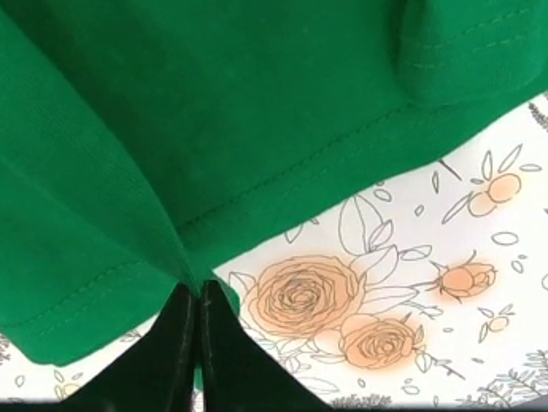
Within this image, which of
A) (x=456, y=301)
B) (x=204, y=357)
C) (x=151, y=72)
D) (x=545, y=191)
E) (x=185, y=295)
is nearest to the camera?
(x=204, y=357)

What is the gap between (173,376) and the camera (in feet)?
0.277

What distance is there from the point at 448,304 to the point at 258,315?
6.8cm

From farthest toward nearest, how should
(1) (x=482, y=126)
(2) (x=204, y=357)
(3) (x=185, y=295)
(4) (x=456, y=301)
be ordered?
(4) (x=456, y=301) > (1) (x=482, y=126) > (3) (x=185, y=295) > (2) (x=204, y=357)

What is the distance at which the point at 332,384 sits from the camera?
24.6 cm

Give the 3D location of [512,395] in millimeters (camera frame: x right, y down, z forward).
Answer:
(98, 78, 269)

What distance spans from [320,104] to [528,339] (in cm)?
14.2

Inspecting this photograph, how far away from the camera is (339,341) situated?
9.10 inches

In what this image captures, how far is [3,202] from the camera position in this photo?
158 mm

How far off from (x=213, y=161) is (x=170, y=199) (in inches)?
0.64

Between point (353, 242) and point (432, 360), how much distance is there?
0.074m

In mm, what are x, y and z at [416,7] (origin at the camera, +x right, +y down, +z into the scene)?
(32, -45, 145)

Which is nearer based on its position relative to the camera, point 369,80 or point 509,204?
point 369,80

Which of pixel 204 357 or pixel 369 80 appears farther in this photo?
pixel 369 80

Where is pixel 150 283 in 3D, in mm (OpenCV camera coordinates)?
(-37, 23, 184)

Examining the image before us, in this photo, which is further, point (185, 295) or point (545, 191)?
point (545, 191)

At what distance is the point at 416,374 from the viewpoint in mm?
250

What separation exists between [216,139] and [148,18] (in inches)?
1.45

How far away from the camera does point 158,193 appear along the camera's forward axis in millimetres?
169

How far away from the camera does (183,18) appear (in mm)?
143

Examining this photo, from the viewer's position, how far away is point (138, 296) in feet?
0.609

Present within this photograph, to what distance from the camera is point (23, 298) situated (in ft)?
0.580
